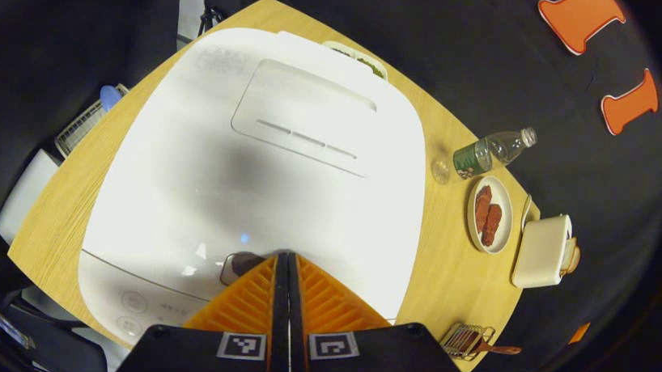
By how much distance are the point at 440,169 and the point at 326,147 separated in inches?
14.29

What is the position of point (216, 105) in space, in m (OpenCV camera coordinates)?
(-0.080, -0.065, 0.162)

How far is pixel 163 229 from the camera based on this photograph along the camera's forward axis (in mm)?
131

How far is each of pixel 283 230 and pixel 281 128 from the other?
83mm

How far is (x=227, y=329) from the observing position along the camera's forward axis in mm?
79

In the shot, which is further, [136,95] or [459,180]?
[459,180]

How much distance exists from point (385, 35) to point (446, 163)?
1.197 ft

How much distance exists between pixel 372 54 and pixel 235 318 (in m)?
0.637

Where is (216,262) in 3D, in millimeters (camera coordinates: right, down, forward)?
(-66, 54, 138)

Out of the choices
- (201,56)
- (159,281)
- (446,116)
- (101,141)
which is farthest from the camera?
(446,116)

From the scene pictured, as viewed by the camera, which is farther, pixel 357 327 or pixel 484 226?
pixel 484 226

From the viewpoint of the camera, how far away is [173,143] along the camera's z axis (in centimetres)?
14.4

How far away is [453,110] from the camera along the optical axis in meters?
0.617

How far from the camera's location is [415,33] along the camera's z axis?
46.7 centimetres

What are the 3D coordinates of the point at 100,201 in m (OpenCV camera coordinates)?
(-0.138, 0.016, 0.112)

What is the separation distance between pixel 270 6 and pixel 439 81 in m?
0.472

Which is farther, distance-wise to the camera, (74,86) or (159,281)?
(74,86)

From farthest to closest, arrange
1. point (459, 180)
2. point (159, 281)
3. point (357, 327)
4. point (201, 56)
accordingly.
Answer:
point (459, 180), point (201, 56), point (159, 281), point (357, 327)

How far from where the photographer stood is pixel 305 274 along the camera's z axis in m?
0.136

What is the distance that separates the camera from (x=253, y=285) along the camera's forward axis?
11.6 centimetres

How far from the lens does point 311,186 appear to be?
0.179 metres

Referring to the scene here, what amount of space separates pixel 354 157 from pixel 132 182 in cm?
15.8

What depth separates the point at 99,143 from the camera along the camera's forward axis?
10.05 inches
